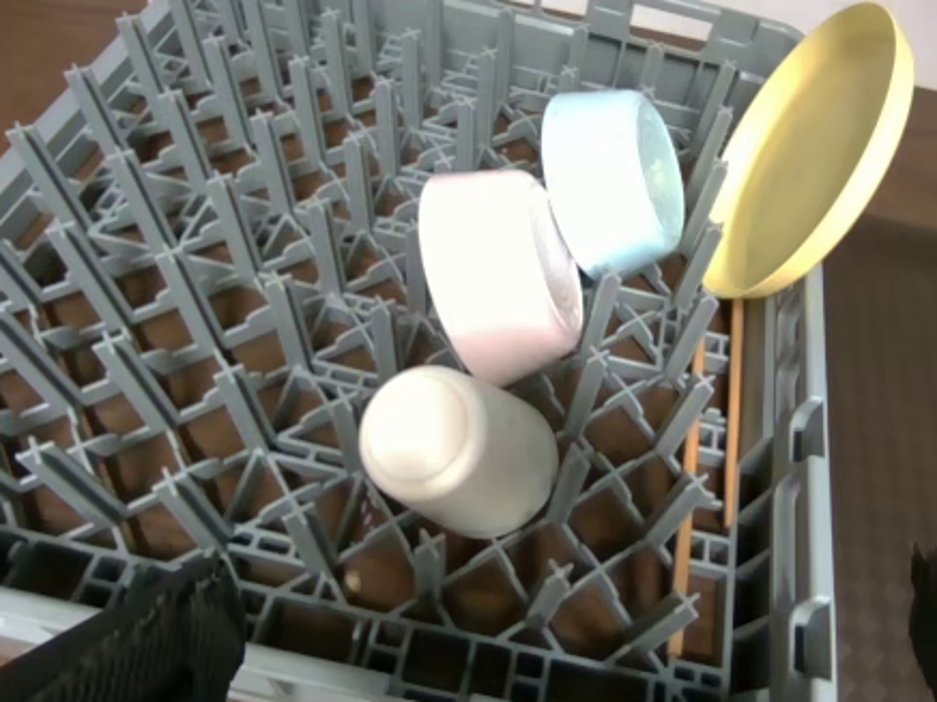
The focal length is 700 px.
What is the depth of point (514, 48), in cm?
55.3
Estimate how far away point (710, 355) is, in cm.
44.1
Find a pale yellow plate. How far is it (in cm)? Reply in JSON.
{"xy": [815, 138], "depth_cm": 43.1}
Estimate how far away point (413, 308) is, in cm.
42.1
